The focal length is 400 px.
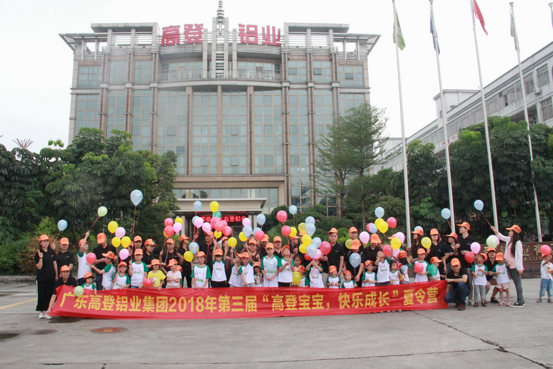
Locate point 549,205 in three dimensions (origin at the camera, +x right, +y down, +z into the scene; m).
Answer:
(13.40, 1.03, 19.44)

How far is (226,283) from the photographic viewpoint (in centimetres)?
870

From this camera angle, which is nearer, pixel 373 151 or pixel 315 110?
pixel 373 151

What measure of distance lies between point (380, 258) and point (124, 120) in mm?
36698

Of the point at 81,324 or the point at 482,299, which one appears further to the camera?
the point at 482,299

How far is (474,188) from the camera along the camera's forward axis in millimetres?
19938

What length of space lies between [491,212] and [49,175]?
2060cm

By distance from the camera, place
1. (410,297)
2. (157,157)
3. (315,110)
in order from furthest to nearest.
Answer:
(315,110), (157,157), (410,297)

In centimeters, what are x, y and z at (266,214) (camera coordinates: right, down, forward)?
(-90, 274, 3597)

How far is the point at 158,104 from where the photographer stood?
131 feet

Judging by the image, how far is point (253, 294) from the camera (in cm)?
778

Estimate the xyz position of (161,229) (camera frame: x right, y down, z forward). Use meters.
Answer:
(-7.53, 2.93, 25.84)

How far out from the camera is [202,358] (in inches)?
193

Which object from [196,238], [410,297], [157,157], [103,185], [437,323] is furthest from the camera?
[157,157]

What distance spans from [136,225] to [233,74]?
22.0 meters

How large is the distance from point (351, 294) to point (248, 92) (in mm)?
34612

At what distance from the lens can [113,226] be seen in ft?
30.9

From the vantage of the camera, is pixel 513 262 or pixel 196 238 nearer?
pixel 513 262

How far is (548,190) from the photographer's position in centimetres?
1880

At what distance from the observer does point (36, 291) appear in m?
12.9

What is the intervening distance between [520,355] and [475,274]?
3.83 metres

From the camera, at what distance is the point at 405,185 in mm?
17328

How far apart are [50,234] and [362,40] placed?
34.9 meters
